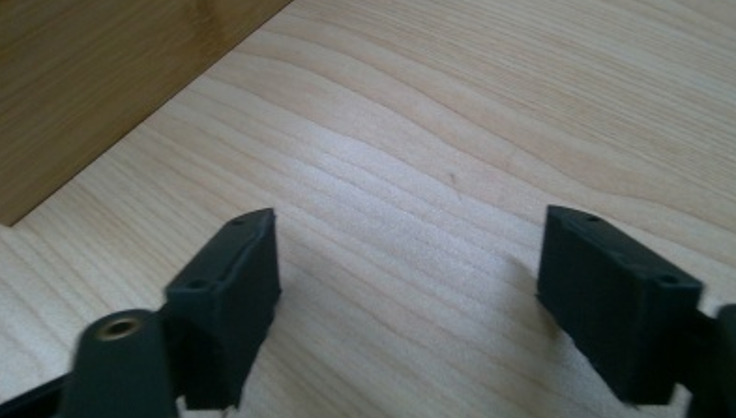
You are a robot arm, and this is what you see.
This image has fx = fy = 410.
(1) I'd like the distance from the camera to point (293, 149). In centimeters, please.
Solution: 12.8
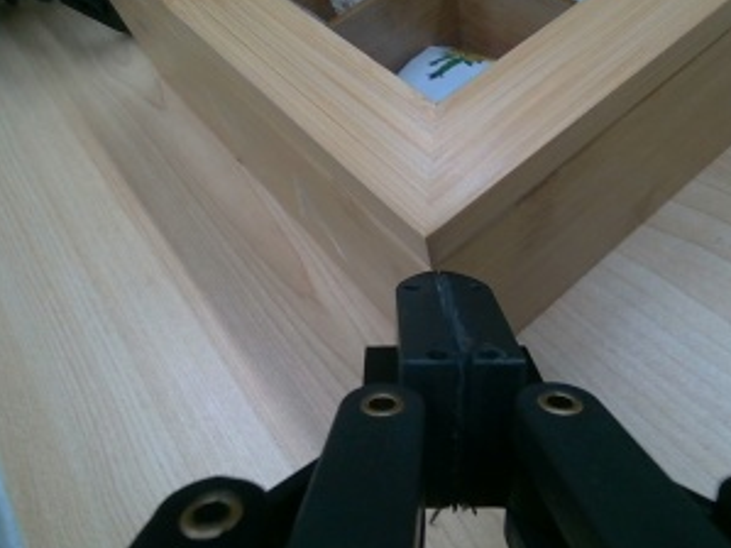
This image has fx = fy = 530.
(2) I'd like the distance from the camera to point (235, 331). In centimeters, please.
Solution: 19.6
